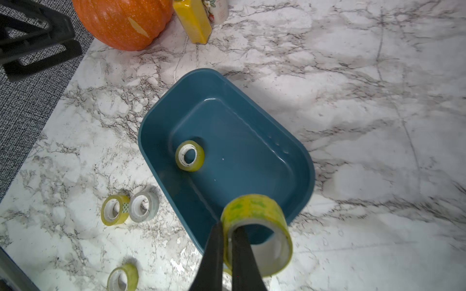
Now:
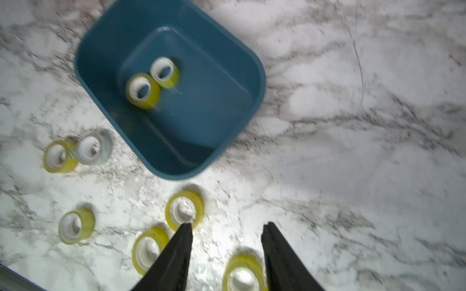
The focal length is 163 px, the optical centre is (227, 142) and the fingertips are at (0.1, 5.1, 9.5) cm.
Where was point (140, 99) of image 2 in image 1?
[187, 164]
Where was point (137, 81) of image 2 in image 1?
[185, 146]
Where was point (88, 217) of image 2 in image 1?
[133, 275]
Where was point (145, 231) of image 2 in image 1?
out of view
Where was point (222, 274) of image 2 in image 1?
out of view
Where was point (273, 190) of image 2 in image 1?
[319, 278]
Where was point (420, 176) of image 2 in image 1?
out of view
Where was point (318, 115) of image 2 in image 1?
[368, 198]
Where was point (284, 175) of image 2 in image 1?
[331, 261]
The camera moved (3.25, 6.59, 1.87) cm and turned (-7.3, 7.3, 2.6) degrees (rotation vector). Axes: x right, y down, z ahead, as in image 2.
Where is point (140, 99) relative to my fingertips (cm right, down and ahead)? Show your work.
Same point in image 1: (187, 164)
Lens distortion: small, but non-square pixels can throw off triangulation
Depth ≈ 25.2 cm
Right of the camera ≈ -13.5 cm
Down from the camera ≈ -6.2 cm
From the fingertips = (right, down, depth) - fingertips = (-13.5, -6.2, 25.2) - (0.1, 5.1, 9.5) = (-13.6, -11.3, 15.7) cm
Between the fingers? no
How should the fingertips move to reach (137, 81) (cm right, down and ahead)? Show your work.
Same point in image 1: (185, 146)
Lens distortion: small, but non-square pixels can throw off triangulation
Depth ≈ 25.7 cm
Right of the camera ≈ -14.2 cm
Down from the camera ≈ -9.0 cm
From the fingertips = (right, down, depth) - fingertips = (-14.2, -9.0, 25.7) - (0.1, 5.1, 9.5) = (-14.3, -14.1, 16.2) cm
Between the fingers? no
